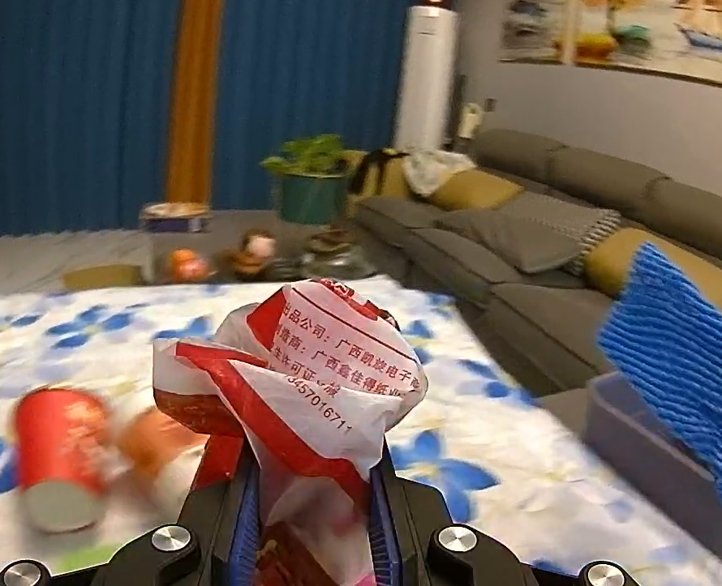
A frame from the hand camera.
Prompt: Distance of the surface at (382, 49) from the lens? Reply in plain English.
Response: Depth: 3.28m.

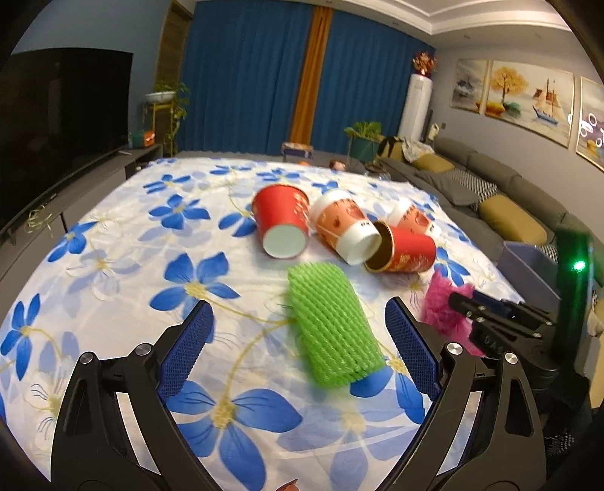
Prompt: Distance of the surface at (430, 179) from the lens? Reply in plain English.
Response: Depth: 1.82m.

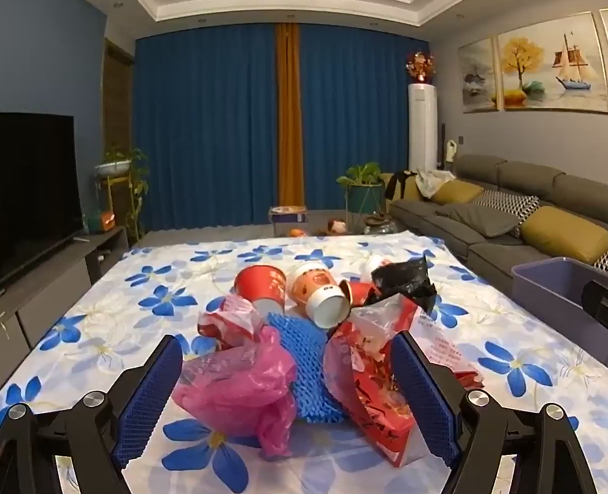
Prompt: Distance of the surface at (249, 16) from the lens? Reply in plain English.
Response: Depth: 2.58m.

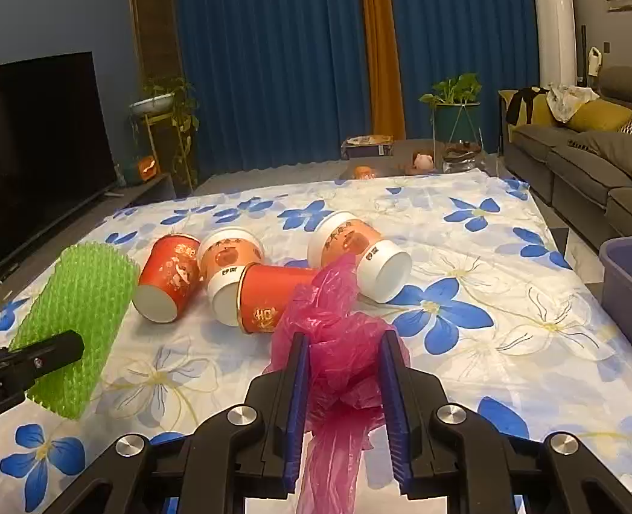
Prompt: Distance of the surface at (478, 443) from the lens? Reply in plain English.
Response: Depth: 0.07m.

